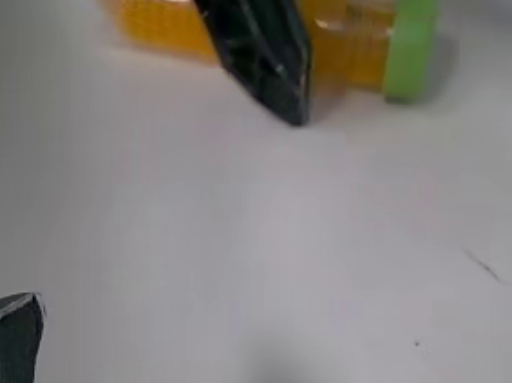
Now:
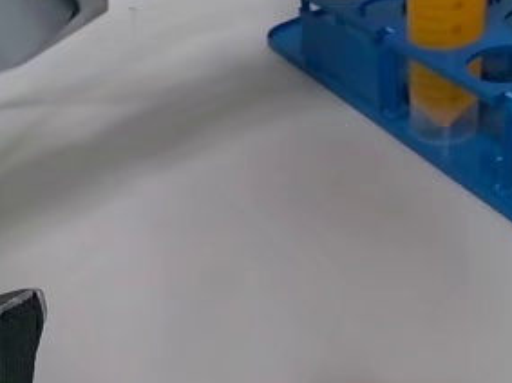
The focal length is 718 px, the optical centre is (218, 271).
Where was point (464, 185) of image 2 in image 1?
out of view
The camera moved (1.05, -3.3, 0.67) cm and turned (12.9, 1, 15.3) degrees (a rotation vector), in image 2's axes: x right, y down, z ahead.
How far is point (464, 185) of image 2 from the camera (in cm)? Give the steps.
In image 1: out of view, so can't triangulate
Estimated depth ≈ 26.3 cm
